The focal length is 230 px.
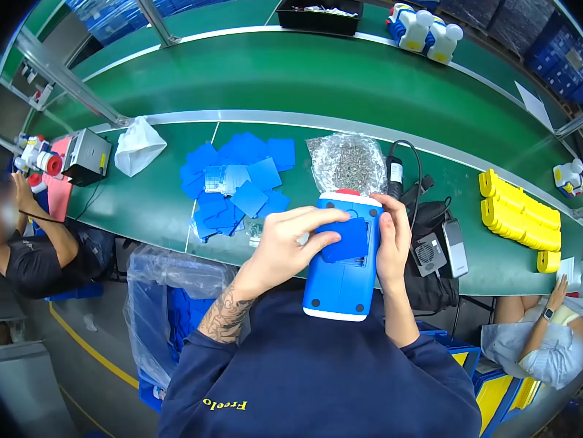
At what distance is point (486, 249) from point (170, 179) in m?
0.842

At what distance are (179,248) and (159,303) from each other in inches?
19.50

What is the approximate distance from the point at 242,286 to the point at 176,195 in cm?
35.9

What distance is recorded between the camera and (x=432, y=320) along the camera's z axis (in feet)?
3.222

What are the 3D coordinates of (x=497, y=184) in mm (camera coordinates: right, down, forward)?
(532, -95, 396)

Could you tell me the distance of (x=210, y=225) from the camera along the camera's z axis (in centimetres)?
47.8

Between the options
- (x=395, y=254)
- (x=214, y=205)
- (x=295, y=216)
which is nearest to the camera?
(x=295, y=216)

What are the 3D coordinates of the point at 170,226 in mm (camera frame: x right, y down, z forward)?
(-297, 17, 496)

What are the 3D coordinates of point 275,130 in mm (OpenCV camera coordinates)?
(-40, -213, 512)

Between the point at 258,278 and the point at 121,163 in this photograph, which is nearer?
the point at 258,278

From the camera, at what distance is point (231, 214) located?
1.569ft

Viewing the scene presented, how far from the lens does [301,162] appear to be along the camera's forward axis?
496mm

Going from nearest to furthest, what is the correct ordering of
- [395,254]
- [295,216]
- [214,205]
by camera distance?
1. [295,216]
2. [395,254]
3. [214,205]

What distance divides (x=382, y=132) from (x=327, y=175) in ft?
0.556

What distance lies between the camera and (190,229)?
489mm

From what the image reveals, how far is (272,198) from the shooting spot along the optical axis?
1.589 ft

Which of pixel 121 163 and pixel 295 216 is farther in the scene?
pixel 121 163

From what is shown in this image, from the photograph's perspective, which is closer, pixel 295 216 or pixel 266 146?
pixel 295 216

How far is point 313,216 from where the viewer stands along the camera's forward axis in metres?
0.233

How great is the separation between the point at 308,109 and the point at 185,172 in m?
0.471

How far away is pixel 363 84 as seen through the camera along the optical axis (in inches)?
25.42

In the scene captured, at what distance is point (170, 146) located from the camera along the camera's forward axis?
0.533 metres

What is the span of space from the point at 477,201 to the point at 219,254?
2.235 ft
